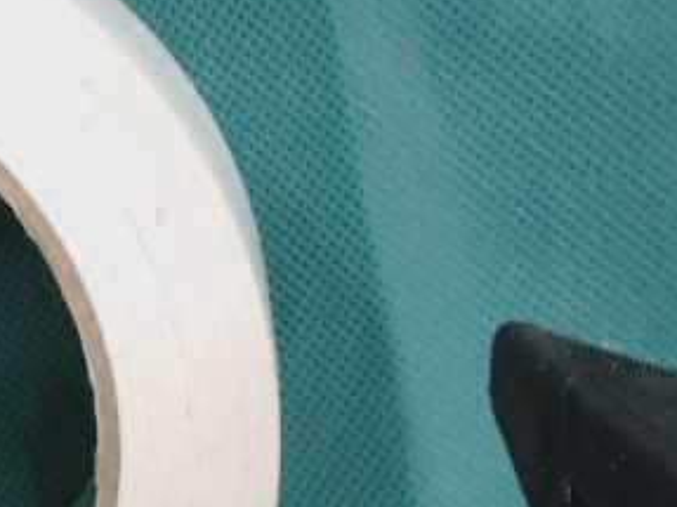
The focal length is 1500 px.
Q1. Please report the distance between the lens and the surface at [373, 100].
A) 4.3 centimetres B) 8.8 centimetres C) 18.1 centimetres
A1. C

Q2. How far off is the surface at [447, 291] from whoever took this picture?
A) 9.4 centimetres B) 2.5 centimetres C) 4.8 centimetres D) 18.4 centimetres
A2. D

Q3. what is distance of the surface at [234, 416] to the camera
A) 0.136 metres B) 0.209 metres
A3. A

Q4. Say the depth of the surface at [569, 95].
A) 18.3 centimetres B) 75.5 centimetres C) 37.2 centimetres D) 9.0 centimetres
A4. A

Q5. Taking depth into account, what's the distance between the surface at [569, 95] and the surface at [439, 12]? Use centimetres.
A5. 1.8 centimetres

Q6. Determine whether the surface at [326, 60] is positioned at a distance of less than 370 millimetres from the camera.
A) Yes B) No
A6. A

